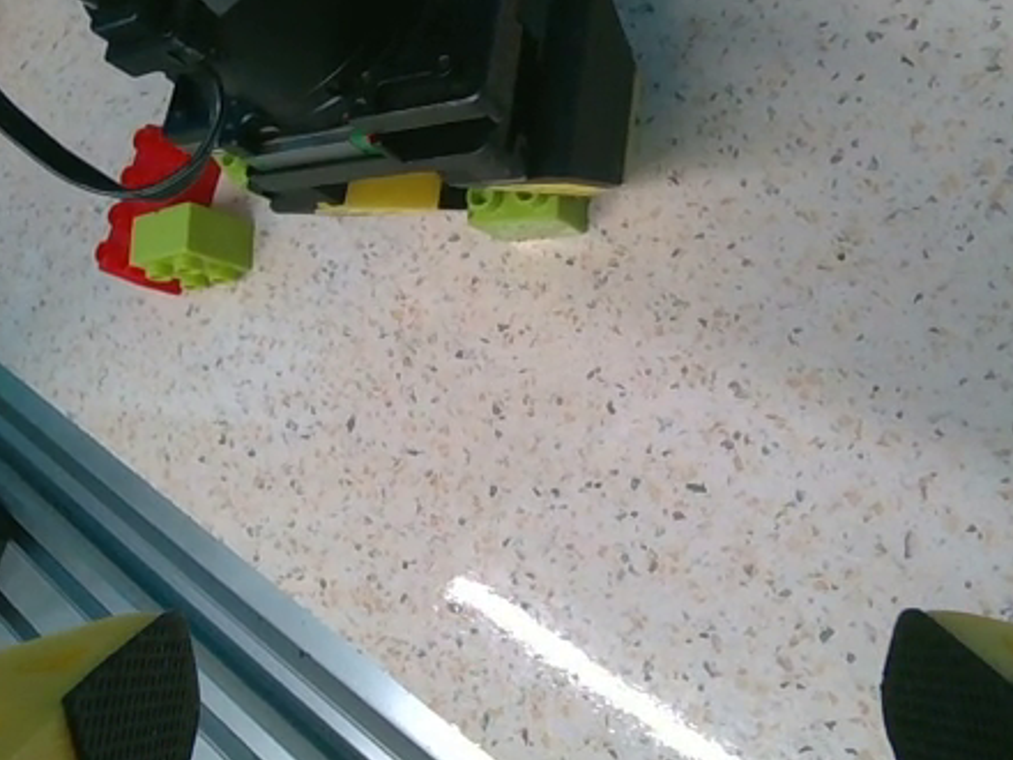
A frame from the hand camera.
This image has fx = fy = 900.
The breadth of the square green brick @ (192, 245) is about 4.3 cm.
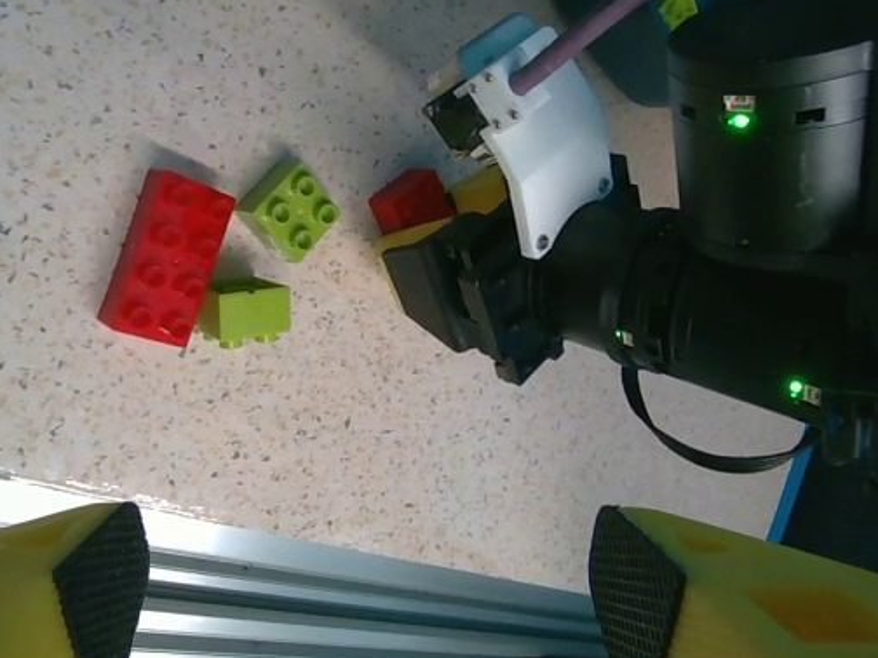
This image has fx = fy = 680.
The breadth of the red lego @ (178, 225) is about 3.5 cm.
